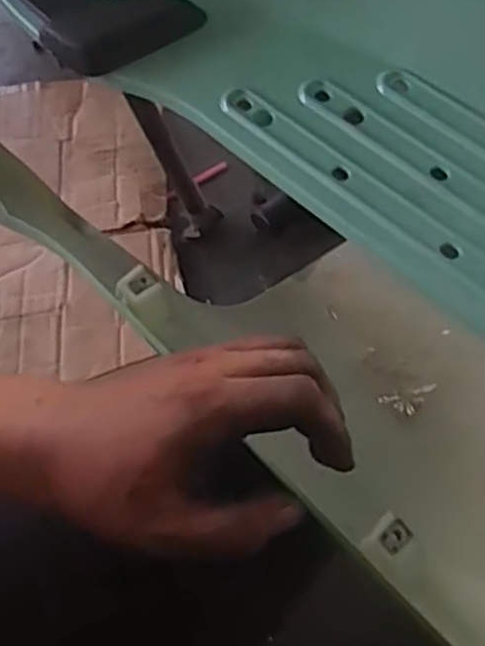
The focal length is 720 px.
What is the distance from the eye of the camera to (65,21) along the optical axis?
1.451 ft

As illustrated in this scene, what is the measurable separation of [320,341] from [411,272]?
0.148 m

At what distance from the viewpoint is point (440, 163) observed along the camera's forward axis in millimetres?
410

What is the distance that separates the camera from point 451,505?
47.9 centimetres

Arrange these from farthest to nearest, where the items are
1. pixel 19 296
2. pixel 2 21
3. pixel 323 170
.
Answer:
pixel 2 21 → pixel 19 296 → pixel 323 170

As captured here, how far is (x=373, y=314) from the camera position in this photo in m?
0.556

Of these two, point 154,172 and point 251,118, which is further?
point 154,172

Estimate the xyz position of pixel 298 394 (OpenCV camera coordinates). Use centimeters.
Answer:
(2.2, 2.7, 29.8)

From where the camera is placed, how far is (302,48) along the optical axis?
0.441 metres

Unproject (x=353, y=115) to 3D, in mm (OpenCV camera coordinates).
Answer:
(68, -128, 425)

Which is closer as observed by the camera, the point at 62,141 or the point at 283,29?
the point at 283,29

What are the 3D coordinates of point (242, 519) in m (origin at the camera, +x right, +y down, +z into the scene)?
(0.000, 0.076, 0.301)

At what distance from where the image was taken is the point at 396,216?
400mm

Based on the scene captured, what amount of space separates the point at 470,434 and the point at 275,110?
258mm

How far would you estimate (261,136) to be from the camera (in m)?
0.425

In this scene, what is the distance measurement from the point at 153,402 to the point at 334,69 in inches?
9.78

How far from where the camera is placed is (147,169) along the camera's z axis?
82.8 cm

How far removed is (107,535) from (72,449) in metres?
0.037

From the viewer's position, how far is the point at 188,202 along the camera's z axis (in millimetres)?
779

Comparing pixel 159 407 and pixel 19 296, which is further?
pixel 19 296

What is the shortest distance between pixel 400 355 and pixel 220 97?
0.232 meters

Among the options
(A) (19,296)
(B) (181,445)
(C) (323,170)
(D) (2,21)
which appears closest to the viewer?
(B) (181,445)

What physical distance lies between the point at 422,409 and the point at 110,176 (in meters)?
0.482
